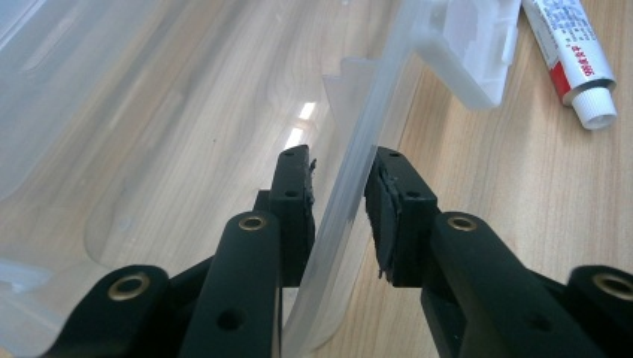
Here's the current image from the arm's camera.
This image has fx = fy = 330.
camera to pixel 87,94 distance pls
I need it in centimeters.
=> The distance between the lens and pixel 87,94 is 26 cm.
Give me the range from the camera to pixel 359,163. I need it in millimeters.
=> The distance between the lens and pixel 359,163 is 95 mm.
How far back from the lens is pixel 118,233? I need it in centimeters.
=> The depth of pixel 118,233 is 20 cm.
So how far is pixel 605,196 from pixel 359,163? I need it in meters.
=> The distance separating pixel 605,196 and pixel 359,163 is roughly 0.14 m.
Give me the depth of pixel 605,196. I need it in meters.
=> From the lens, pixel 605,196 is about 0.16 m away.
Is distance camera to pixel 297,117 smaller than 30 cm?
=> Yes
